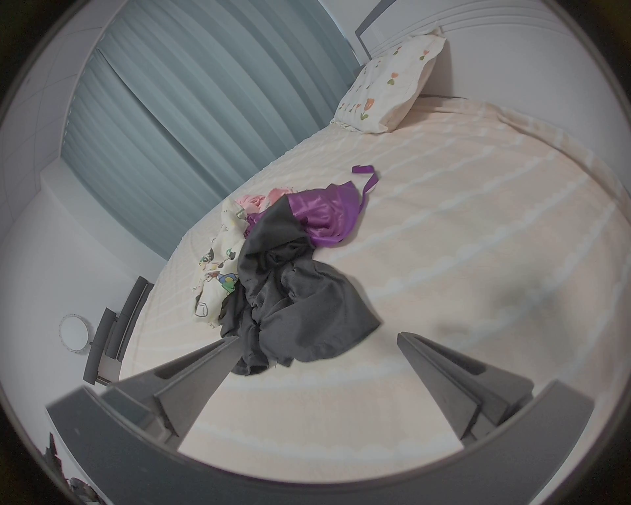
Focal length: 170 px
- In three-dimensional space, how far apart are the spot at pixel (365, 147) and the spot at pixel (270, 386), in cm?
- 55.4 cm
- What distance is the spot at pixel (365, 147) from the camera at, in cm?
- 42.0 cm
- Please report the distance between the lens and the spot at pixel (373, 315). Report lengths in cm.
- 16.3 cm
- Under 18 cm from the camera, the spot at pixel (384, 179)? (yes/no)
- no
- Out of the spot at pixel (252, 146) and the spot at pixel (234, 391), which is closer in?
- the spot at pixel (234, 391)
